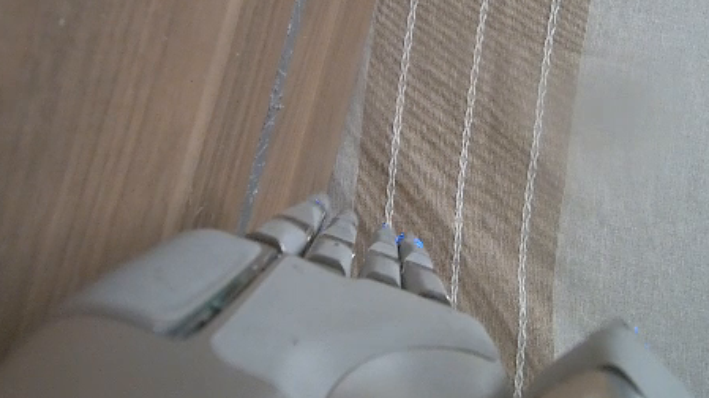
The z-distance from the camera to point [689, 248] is 444 mm.
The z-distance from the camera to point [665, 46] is 452 mm.
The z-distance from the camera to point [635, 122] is 459 mm.
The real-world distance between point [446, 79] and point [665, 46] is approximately 332 mm.
